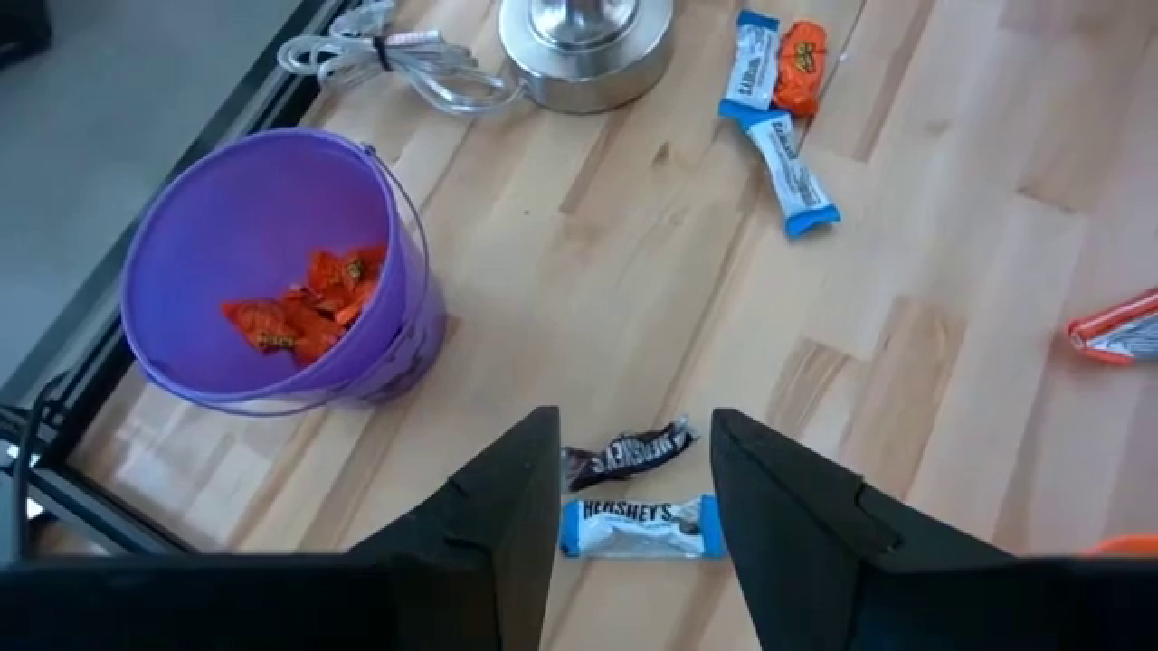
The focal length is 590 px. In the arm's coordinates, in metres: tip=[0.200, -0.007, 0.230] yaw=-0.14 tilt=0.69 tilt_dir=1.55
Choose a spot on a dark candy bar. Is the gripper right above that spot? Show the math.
Dark candy bar: at (630, 449)
Spot straight below the gripper: (643, 501)
Gap right in the picture ~ -0.006 m
Gap up in the picture ~ 0.028 m
Picture right, in the arm's axes = (cos(yaw), sin(yaw)) = (cos(-0.14), sin(-0.14)) = (0.990, -0.140)
Picture up, in the arm's axes = (-sin(yaw), cos(yaw)) = (0.140, 0.990)
Move = gap right * picture right + gap up * picture up = -0.006 * (0.990, -0.140) + 0.028 * (0.140, 0.990) = (-0.002, 0.029) m
Target = tip + move = (0.200, -0.007) + (-0.002, 0.029) = (0.198, 0.022) m
Length of the move = sqrt((-0.002)**2 + 0.029**2) = 0.029 m
Lined up (within 0.02 m)? 0.029 >= 0.02, so no
